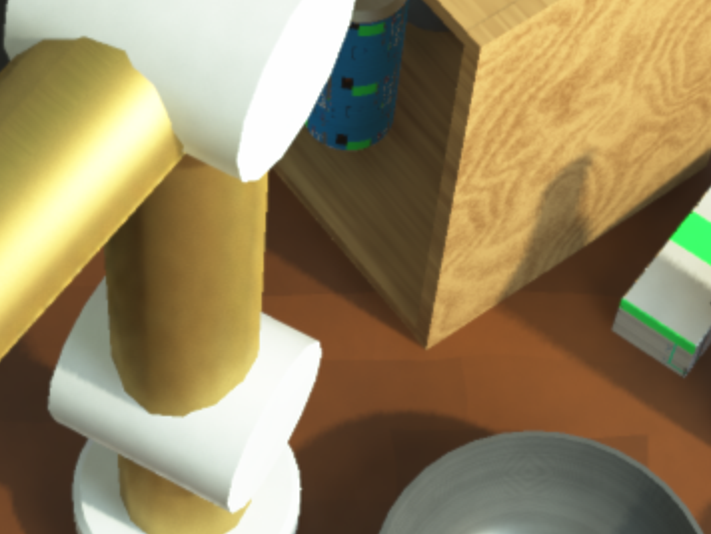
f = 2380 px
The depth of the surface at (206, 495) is 110 cm.
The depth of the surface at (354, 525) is 126 cm.
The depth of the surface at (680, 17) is 118 cm.
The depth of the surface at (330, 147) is 136 cm.
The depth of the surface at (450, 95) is 138 cm.
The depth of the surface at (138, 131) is 83 cm.
